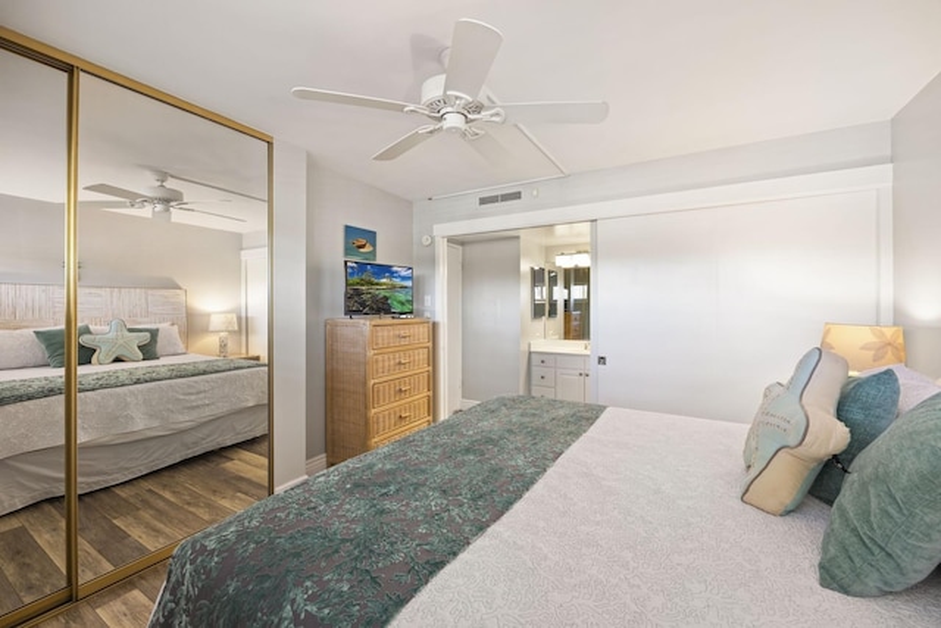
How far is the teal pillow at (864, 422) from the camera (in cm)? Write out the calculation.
Edge pixels: (875, 372), (832, 504)
Real span ~ 38.9 cm
Span in pixels = sqrt((875 - 832)**2 + (504 - 372)**2) = 139 px
Focal length ~ 390 px
Distance = focal length * real span / span in pixels = 390 * 38.9 / 139 = 109.1 cm
